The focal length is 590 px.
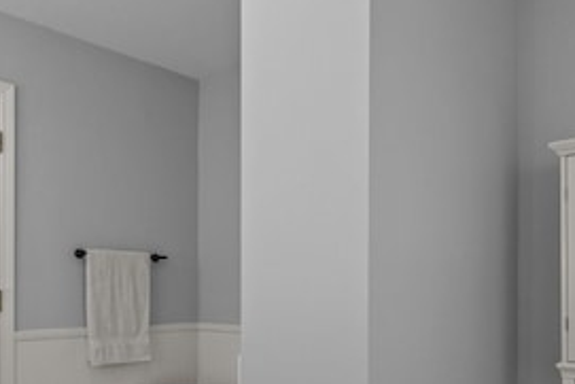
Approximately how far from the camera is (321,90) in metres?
1.72

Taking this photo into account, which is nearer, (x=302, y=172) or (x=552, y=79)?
(x=302, y=172)

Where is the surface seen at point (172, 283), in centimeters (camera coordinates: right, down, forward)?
(-72, 58, 368)

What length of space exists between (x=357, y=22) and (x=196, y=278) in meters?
2.52

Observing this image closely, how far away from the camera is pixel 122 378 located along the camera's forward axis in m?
3.30

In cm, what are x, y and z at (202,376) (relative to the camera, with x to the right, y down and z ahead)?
(-55, 119, 368)

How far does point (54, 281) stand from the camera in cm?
310

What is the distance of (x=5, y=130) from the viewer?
3.00 m

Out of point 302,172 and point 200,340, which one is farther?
point 200,340

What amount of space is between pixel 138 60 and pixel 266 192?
212cm

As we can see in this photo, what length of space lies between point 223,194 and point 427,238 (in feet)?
6.97

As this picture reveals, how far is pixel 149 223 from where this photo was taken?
11.8 ft

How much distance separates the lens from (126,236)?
11.3 feet

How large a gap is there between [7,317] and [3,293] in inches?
4.6

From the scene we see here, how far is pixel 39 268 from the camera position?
10.0 ft

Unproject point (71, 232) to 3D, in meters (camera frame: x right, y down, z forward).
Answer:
(-1.16, 0.23, 3.20)

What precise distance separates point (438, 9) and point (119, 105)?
6.96 feet

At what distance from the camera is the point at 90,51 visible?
342cm

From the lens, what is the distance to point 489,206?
2.14 m

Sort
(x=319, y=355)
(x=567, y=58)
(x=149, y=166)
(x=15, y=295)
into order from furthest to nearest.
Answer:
(x=149, y=166) > (x=15, y=295) > (x=567, y=58) > (x=319, y=355)

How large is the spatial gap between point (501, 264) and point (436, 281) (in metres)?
0.52

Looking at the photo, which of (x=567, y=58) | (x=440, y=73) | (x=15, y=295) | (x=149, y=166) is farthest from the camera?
(x=149, y=166)

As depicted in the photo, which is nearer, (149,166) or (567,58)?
(567,58)
